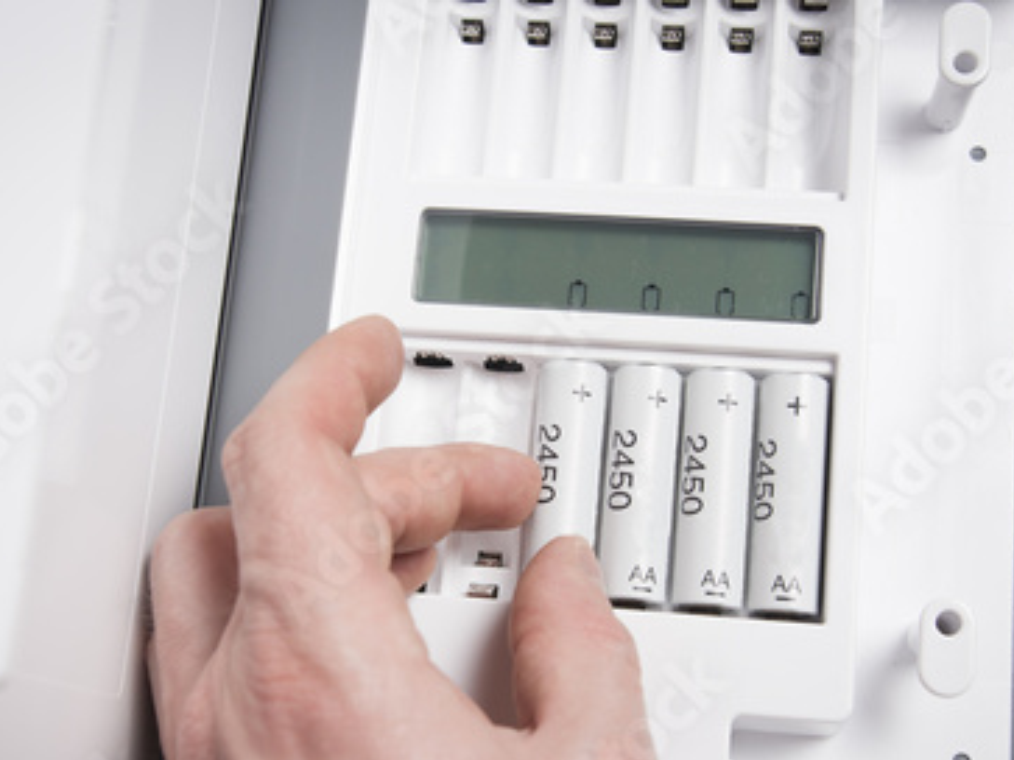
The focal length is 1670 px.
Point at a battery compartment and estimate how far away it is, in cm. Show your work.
Location: (643, 487)
Endpoints: (375, 414), (822, 515)
Apparent span = sqrt((822 - 375)^2 + (515 - 414)^2) = 458 px
True span: about 9.6 cm
Distance from the camera = focal length * true span / apparent span = 1670 * 9.6 / 458 = 35.0 cm
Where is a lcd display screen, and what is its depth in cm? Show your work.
Location: (618, 266)
Endpoints: (420, 255), (817, 275)
Apparent span = sqrt((817 - 420)^2 + (275 - 255)^2) = 398 px
True span: about 8.7 cm
Distance from the camera = focal length * true span / apparent span = 1670 * 8.7 / 398 = 36.5 cm
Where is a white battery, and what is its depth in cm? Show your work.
Location: (713, 490)
Endpoints: (705, 607), (722, 370)
Apparent span = sqrt((722 - 705)^2 + (607 - 370)^2) = 238 px
True span: about 4.9 cm
Distance from the camera = focal length * true span / apparent span = 1670 * 4.9 / 238 = 34.4 cm
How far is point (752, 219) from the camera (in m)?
0.360
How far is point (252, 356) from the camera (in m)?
0.379
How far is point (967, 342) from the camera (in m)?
0.375
